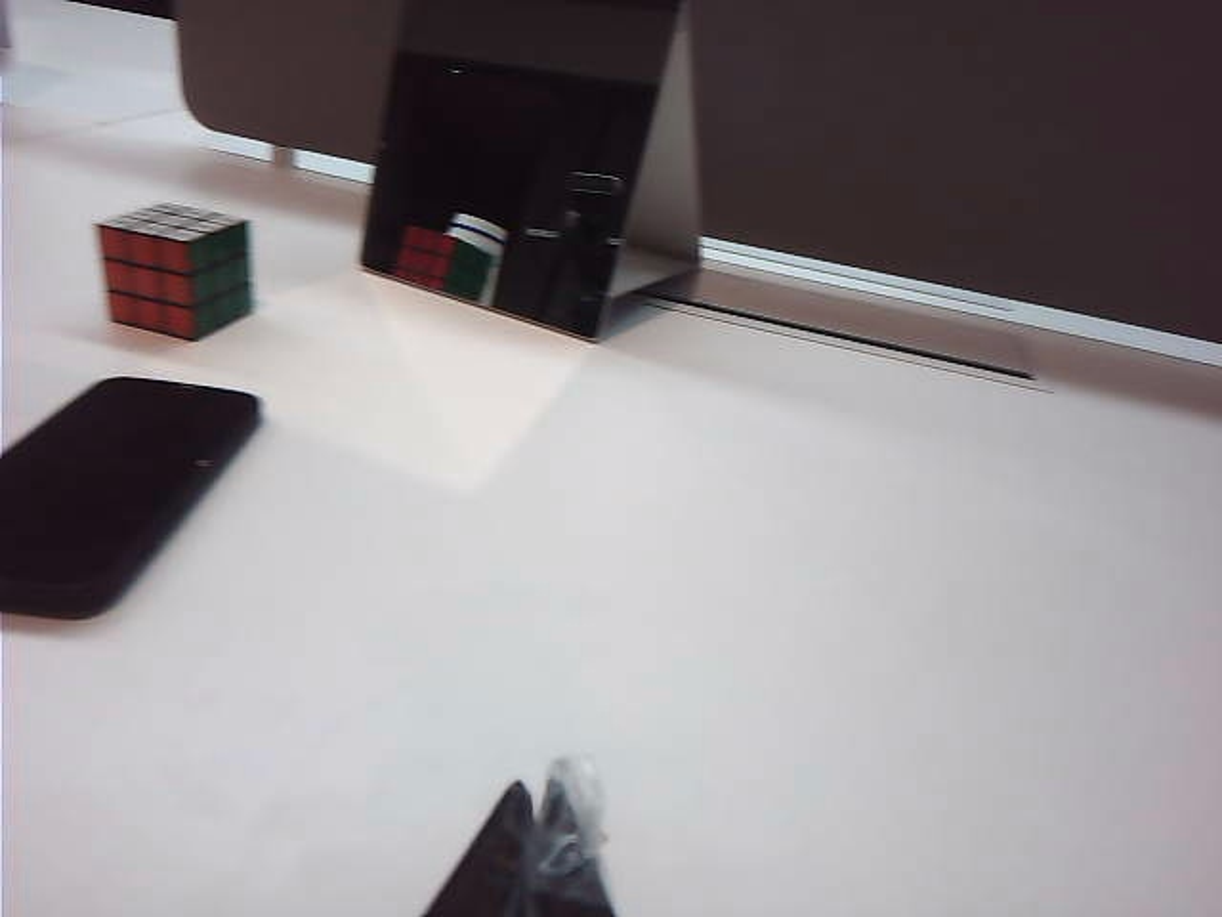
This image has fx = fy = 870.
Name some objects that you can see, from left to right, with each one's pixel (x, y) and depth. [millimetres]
1. black smartphone: [90, 493], 346 mm
2. rubik's cube: [178, 270], 475 mm
3. rubik's cube: [428, 258], 614 mm
4. black tablet: [510, 161], 582 mm

